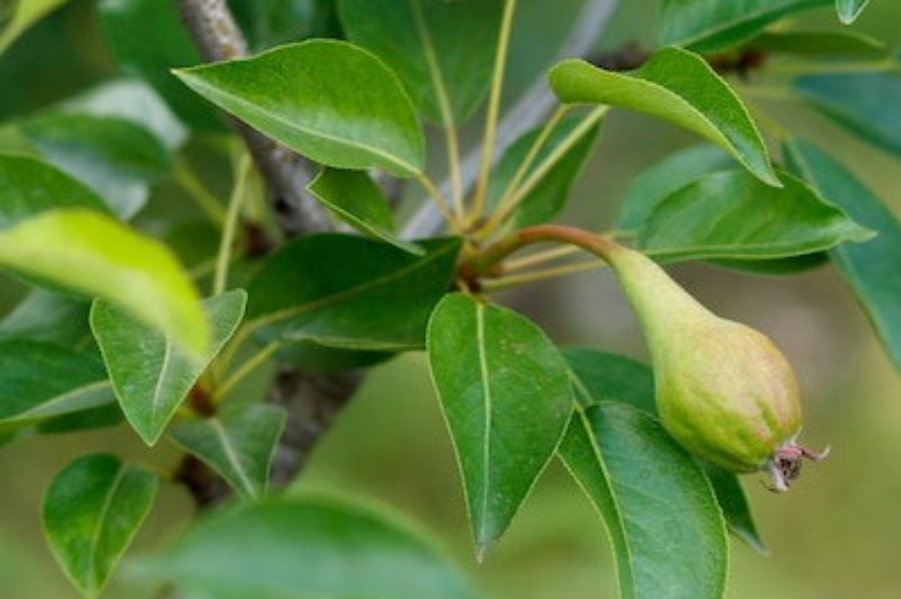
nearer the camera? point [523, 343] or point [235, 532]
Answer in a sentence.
Point [235, 532] is in front.
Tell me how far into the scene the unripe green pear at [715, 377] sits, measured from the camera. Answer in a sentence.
It's roughly 35.9 cm from the lens.
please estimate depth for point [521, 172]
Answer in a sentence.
I'd estimate 39.3 cm.
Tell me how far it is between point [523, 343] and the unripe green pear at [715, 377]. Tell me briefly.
Roughly 2.7 cm in a straight line.
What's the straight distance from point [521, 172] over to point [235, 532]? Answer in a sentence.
I'd say 16.0 cm.
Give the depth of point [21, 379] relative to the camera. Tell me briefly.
Somewhere near 38.1 cm.
